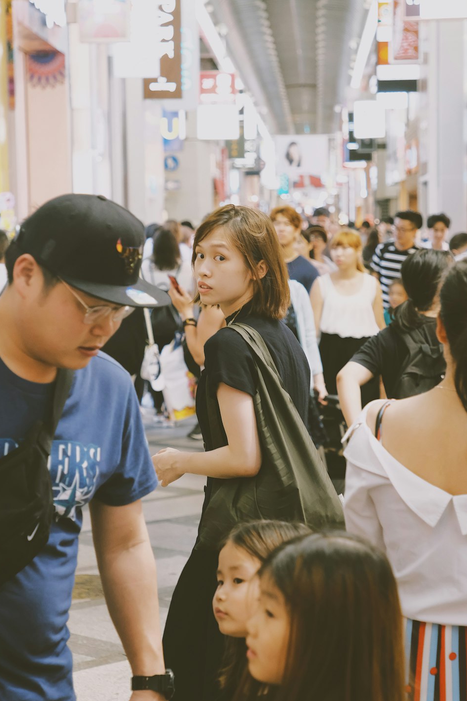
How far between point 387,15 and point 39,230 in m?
16.6

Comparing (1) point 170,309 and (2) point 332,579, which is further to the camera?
(1) point 170,309

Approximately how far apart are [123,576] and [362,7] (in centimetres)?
2723

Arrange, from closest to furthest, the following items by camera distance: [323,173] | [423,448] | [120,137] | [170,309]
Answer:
[423,448], [170,309], [120,137], [323,173]

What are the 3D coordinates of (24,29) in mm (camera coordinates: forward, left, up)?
(11562, 2350, 3616)

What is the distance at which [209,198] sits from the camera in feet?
92.6

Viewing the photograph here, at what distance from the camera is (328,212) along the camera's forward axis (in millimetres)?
16991

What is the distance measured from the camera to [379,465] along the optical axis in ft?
7.22

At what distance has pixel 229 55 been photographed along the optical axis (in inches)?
1348

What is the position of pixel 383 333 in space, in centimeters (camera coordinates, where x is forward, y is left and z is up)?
(403, -59, 7)

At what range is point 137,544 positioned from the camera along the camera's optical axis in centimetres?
213

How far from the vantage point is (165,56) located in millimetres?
16550

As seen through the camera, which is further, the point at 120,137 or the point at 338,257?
the point at 120,137

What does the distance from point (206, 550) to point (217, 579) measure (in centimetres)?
8

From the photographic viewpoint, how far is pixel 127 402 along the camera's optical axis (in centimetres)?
202

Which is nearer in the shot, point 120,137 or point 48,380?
point 48,380

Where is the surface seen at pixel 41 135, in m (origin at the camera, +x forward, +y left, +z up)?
(13.36, 2.50, 2.79)

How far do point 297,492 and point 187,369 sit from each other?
6201 mm

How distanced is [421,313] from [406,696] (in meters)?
2.51

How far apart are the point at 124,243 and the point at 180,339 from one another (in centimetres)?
717

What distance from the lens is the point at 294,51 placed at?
37601 millimetres

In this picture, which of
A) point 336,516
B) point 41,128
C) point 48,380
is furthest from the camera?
point 41,128

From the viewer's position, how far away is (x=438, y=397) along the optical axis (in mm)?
2181
